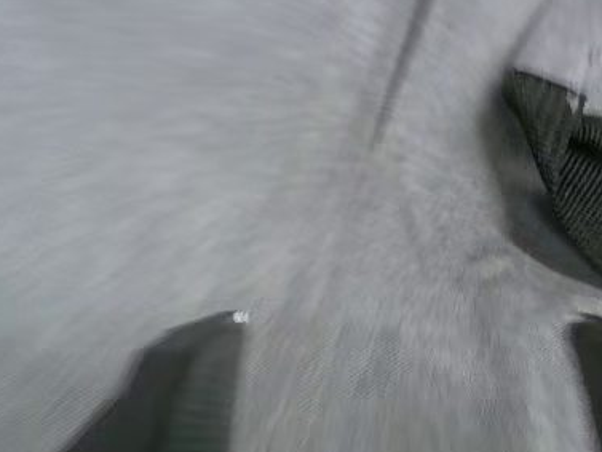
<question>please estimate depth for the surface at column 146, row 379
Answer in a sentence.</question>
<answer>The surface at column 146, row 379 lies at roughly 7.3 centimeters from the camera.</answer>
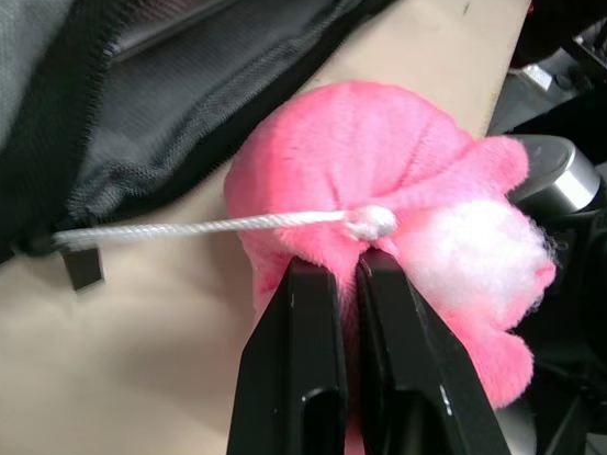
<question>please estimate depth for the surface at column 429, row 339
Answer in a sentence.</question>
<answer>The surface at column 429, row 339 lies at roughly 6.7 centimeters from the camera.</answer>
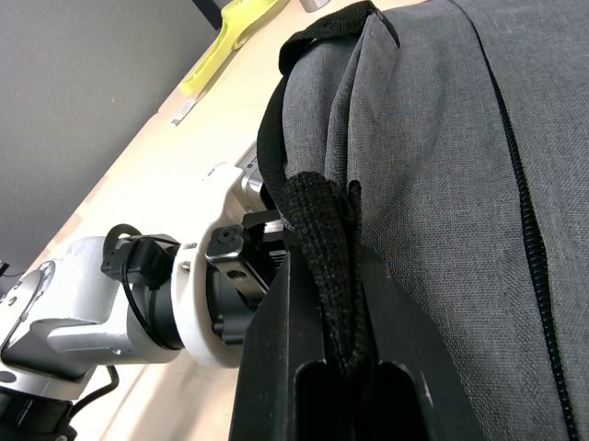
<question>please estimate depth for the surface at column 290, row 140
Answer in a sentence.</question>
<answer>The surface at column 290, row 140 lies at roughly 12.3 centimeters from the camera.</answer>
